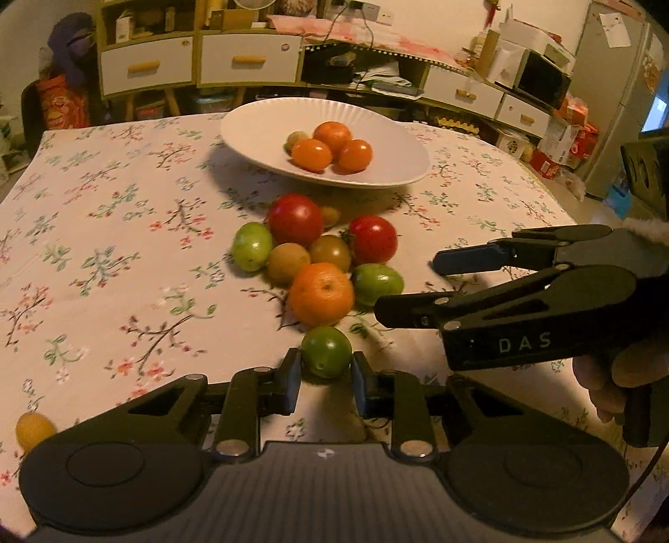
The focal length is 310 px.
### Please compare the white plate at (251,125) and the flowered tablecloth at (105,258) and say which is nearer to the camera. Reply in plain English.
The closer one is the flowered tablecloth.

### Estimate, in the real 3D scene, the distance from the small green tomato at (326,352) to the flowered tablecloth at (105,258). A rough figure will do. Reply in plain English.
Just about 173 millimetres.

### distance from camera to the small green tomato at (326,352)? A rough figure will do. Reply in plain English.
The small green tomato at (326,352) sits about 148 millimetres away.

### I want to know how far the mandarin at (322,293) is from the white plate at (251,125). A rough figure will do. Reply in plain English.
They're about 220 millimetres apart.

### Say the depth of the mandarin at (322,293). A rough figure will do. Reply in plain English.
It's 167 millimetres away.

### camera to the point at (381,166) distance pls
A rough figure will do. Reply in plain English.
295 millimetres, roughly.

